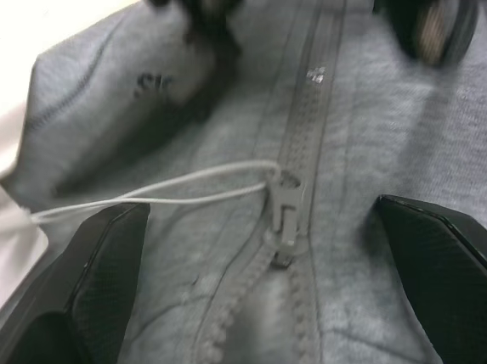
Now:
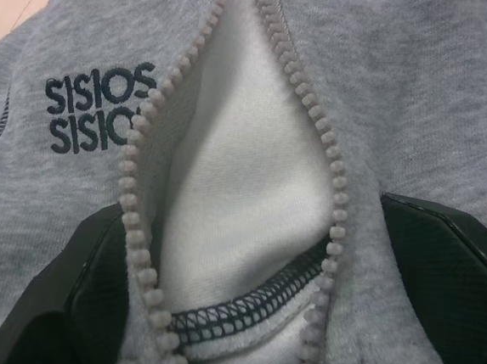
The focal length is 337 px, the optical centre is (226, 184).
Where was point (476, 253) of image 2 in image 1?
on the gripper
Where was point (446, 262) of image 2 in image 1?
on the gripper
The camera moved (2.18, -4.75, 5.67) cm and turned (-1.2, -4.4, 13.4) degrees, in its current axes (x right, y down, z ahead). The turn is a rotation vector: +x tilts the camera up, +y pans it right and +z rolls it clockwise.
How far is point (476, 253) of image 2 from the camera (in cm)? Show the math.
Match in image 1: it moves with the camera, so can't triangulate
Depth by eye ≈ 6.2 cm
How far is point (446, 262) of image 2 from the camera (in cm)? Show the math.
Match in image 1: it moves with the camera, so can't triangulate
Depth by eye ≈ 6.8 cm
